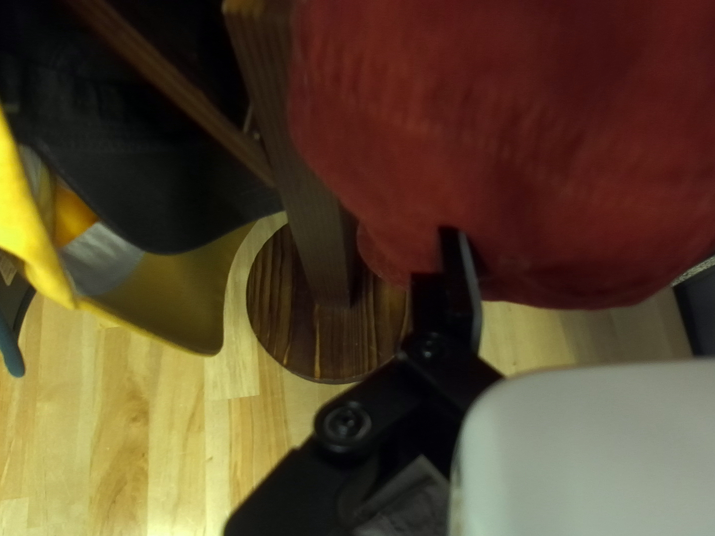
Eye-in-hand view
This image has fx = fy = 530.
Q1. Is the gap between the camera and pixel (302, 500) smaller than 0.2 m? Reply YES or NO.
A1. YES

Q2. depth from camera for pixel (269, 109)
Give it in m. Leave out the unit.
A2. 0.193

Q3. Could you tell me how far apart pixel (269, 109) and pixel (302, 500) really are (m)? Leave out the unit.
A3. 0.147

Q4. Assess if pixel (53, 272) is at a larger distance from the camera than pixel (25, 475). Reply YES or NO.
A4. NO

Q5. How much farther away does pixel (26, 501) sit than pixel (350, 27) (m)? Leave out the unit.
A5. 0.314

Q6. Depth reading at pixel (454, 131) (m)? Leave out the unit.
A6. 0.120

